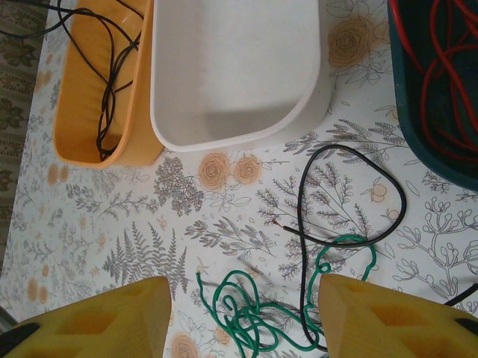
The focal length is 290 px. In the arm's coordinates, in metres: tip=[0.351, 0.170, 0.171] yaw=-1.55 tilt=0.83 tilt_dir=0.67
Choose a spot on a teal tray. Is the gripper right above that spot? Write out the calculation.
Teal tray: pixel (415, 112)
Spot straight below the gripper: (356, 255)
Offset right in the picture ~ 0.052 m
Offset up in the picture ~ 0.083 m
Picture right, in the arm's axes = (cos(yaw), sin(yaw)) = (cos(-1.55), sin(-1.55)) = (0.021, -1.000)
Picture up, in the arm's axes = (-sin(yaw), cos(yaw)) = (1.000, 0.021)
Move = offset right * picture right + offset up * picture up = 0.052 * (0.021, -1.000) + 0.083 * (1.000, 0.021) = (0.084, -0.050) m
Goal = tip + move = (0.351, 0.170) + (0.084, -0.050) = (0.435, 0.120) m
Distance to move = sqrt(0.084**2 + (-0.050)**2) = 0.098 m
Lined up (within 0.02 m)? 0.098 >= 0.02, so no
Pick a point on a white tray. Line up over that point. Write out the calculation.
White tray: pixel (231, 67)
Spot straight below the gripper: (356, 255)
Offset right in the picture ~ -0.105 m
Offset up in the picture ~ 0.191 m
Picture right, in the arm's axes = (cos(yaw), sin(yaw)) = (cos(-1.55), sin(-1.55)) = (0.021, -1.000)
Picture up, in the arm's axes = (-sin(yaw), cos(yaw)) = (1.000, 0.021)
Move = offset right * picture right + offset up * picture up = -0.105 * (0.021, -1.000) + 0.191 * (1.000, 0.021) = (0.189, 0.109) m
Goal = tip + move = (0.351, 0.170) + (0.189, 0.109) = (0.540, 0.279) m
Distance to move = sqrt(0.189**2 + 0.109**2) = 0.218 m
Lined up to begin with (within 0.02 m)? 0.218 >= 0.02, so no
